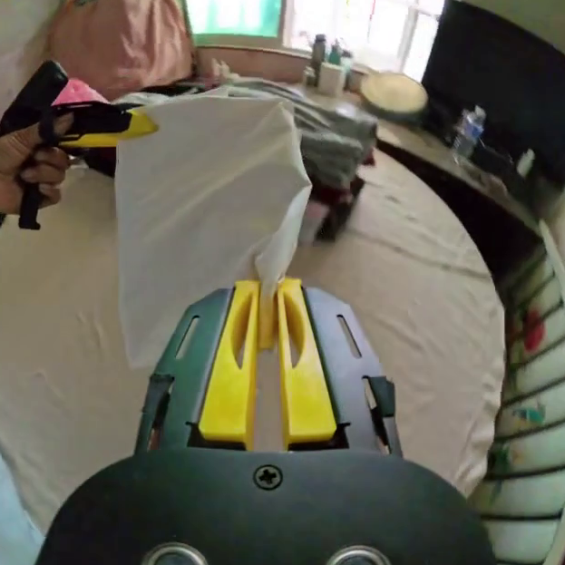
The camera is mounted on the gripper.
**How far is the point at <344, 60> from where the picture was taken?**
124.6 centimeters.

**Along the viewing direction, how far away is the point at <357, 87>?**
137.2 centimeters.

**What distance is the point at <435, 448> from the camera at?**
40.8 centimeters.

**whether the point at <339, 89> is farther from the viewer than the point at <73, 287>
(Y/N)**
Y.

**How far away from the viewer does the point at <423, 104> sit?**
112.7 centimeters.

